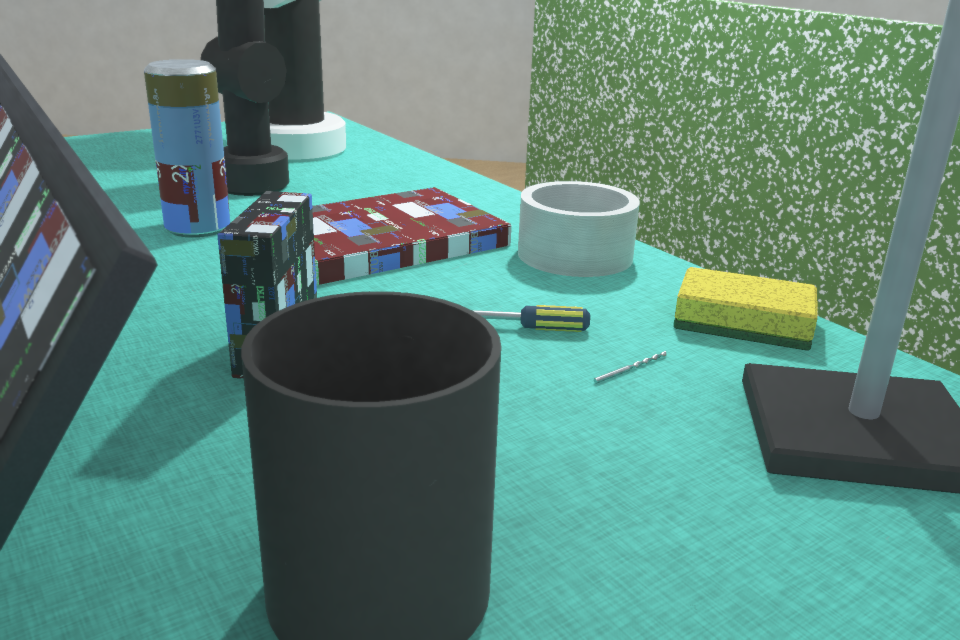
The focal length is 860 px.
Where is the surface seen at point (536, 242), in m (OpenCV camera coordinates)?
(0.043, -0.059, 0.652)

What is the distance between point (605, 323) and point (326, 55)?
12.212ft

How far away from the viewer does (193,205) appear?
2.243 ft

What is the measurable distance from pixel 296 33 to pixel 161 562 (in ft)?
2.20

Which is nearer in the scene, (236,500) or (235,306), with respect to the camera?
(236,500)

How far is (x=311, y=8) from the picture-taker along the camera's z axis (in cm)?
88.9

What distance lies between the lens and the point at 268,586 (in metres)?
0.31

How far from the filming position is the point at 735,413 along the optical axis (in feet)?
1.55

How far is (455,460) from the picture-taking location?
0.28 meters

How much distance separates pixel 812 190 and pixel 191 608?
85.7 cm

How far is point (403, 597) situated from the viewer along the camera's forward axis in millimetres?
288

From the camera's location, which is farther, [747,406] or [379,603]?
[747,406]

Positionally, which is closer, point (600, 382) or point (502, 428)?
point (502, 428)

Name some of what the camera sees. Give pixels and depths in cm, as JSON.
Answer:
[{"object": "screwdriver", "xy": [546, 317], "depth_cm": 55.2}]

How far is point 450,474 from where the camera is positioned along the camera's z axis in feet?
0.91

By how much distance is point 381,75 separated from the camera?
400.1cm

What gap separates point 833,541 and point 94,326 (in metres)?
0.32

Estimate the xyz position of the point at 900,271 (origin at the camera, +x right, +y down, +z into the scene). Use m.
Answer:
(0.200, -0.023, 0.408)
